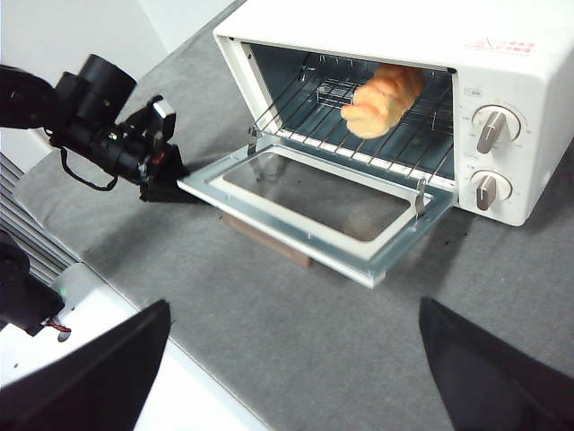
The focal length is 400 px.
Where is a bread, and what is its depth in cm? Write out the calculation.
Position in the image: (381, 101)
Endpoints: (366, 82), (401, 116)
Apparent size = √((401 − 366)² + (116 − 82)²) = 49 px
True size ≈ 5.3 cm
Distance from the camera = focal length × true size / apparent size = 400 × 5.3 / 49 = 43.3 cm
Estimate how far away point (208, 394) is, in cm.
42.2
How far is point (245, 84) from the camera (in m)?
0.53
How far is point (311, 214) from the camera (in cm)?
52.6
